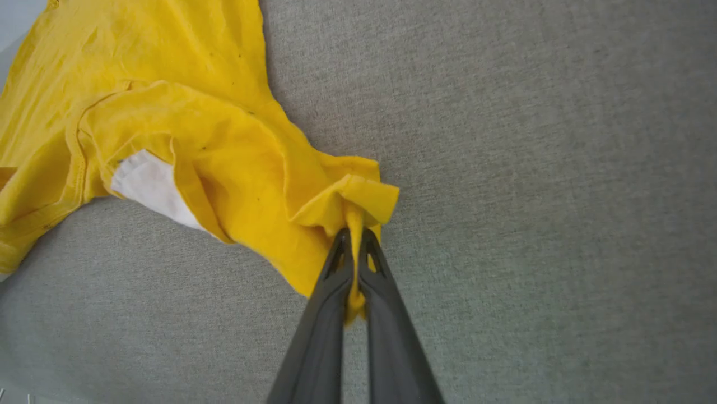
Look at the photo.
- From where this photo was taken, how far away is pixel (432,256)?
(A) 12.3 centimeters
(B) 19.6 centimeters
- A
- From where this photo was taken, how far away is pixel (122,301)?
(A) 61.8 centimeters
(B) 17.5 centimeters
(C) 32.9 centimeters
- B
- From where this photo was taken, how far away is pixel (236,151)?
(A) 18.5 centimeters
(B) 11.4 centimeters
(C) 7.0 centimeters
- B
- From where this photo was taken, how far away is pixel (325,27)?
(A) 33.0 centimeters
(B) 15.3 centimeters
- B
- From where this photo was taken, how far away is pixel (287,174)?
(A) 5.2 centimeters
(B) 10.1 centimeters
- B
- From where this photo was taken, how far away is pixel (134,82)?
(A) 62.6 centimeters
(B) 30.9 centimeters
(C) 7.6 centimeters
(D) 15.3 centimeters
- D
